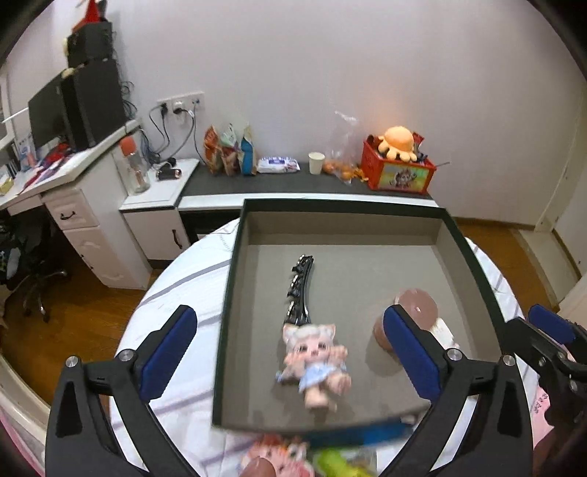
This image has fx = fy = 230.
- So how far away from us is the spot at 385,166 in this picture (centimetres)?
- 88.3 cm.
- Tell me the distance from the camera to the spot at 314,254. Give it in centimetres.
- 27.8 cm.
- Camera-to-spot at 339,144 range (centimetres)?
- 94.8 cm.
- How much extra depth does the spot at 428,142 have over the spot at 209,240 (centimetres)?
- 69.8 cm.
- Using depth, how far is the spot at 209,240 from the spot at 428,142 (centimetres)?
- 125.1 cm.
